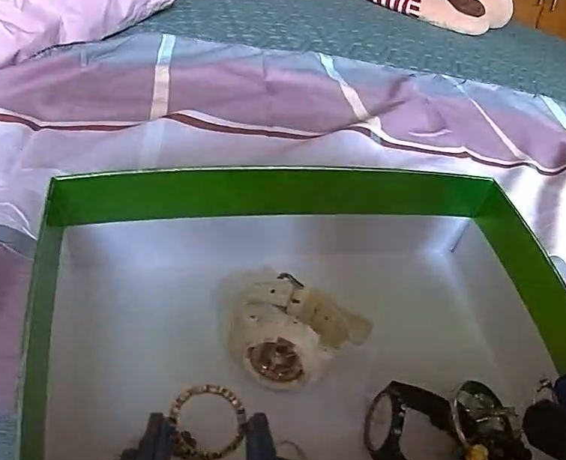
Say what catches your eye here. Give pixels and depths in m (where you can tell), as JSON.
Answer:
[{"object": "studded ring", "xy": [208, 422]}, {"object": "green box", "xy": [265, 192], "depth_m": 0.254}]

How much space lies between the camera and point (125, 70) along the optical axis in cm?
46.2

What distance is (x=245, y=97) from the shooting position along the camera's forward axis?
17.69 inches

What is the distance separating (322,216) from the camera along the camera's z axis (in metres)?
0.275

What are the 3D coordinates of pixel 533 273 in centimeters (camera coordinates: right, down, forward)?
(15.3, 1.9, 25.1)

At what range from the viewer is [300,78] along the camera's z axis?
1.657 ft

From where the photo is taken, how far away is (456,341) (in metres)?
0.274

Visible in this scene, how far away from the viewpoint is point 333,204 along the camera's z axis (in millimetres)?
272

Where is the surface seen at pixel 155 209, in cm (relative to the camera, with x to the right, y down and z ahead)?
(-6.8, -1.2, 24.3)

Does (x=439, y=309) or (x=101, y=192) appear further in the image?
(x=439, y=309)

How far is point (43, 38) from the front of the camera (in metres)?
0.446

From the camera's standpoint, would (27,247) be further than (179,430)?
Yes

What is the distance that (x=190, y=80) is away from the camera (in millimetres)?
461

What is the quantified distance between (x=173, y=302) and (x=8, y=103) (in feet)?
0.948

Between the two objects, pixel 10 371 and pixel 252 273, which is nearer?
pixel 10 371

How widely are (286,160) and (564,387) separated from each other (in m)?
0.273

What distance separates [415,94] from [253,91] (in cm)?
20.0

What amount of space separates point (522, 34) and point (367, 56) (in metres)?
0.801
